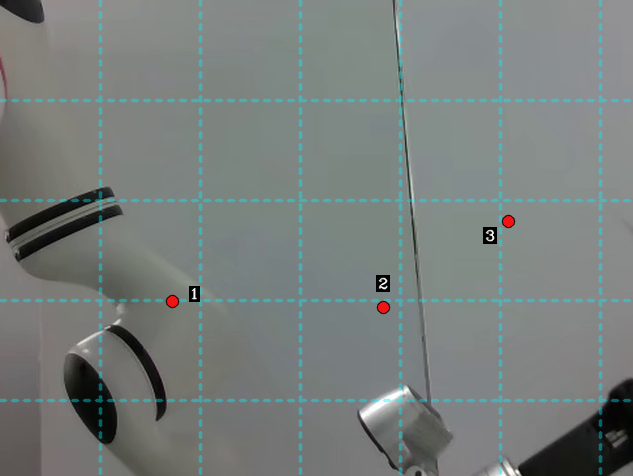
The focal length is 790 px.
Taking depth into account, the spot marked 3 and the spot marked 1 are 0.477 metres apart.
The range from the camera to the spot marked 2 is 0.871 metres.
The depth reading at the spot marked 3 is 0.870 metres.
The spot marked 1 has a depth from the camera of 0.508 metres.
